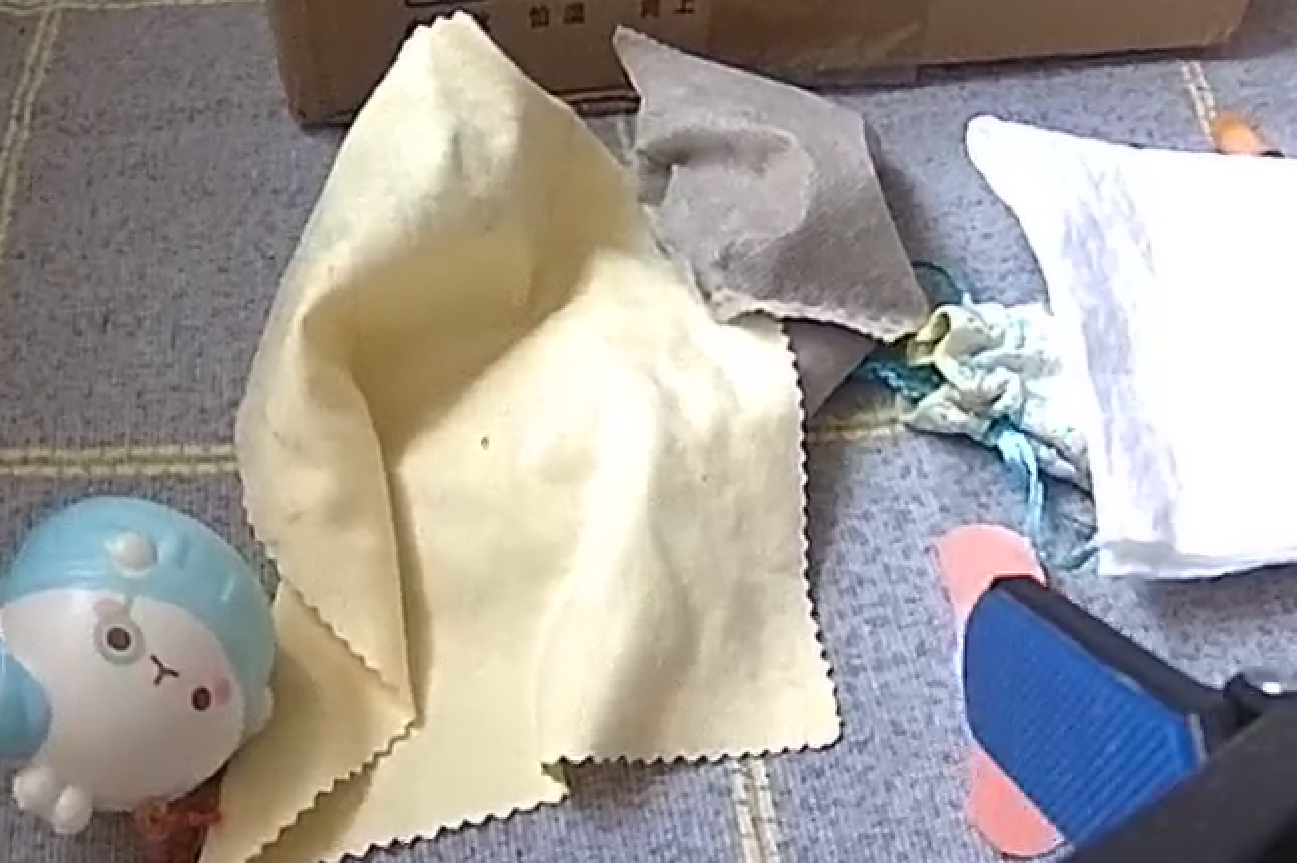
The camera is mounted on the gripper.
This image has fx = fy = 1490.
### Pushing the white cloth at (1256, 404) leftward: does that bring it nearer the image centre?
yes

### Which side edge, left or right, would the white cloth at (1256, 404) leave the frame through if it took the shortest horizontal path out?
right

